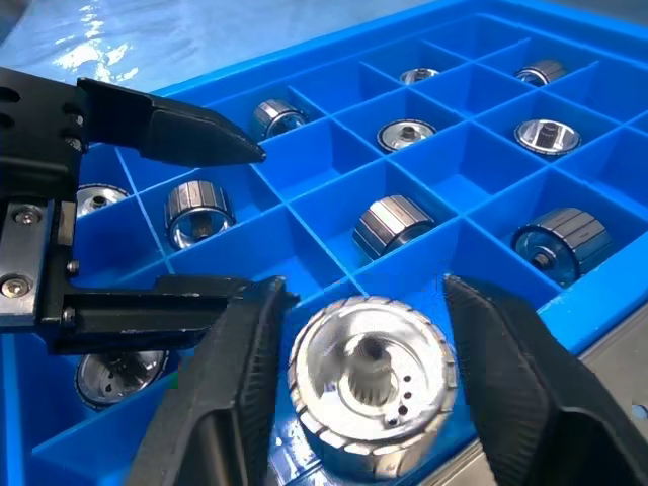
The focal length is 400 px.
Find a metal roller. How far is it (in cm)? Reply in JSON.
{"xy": [372, 374], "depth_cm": 10.7}
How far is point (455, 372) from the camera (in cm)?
10.3
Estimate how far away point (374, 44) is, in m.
0.273
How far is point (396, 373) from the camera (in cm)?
10.7
